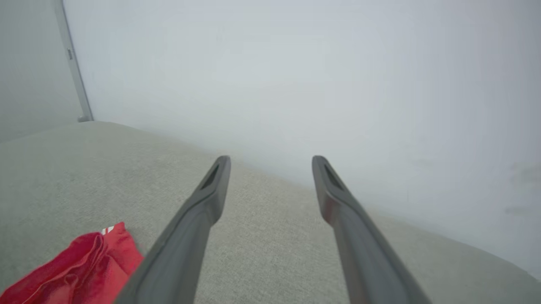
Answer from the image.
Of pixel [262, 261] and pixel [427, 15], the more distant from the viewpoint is pixel [427, 15].
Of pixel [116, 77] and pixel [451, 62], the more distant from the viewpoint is pixel [116, 77].
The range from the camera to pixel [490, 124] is 37.5 centimetres.
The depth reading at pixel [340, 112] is 48.1 centimetres.
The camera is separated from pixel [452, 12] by 34.4 centimetres.
